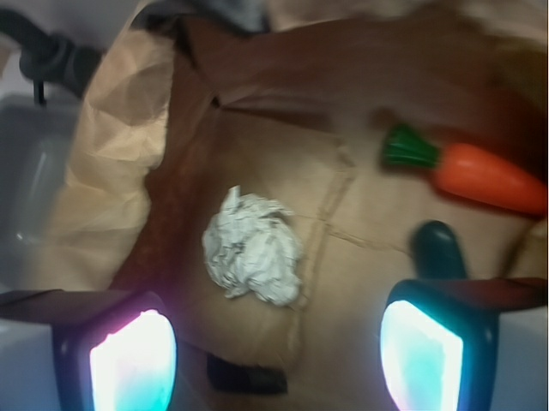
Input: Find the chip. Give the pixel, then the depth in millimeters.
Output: No chip in view, so I can't say.
Input: Can you tell me whether the white paper or the point at column 309, row 335 is closer to the camera? Answer in a sentence.
Output: The closer one is the white paper.
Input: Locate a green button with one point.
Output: I can't answer that: there isn't a green button in the photo.
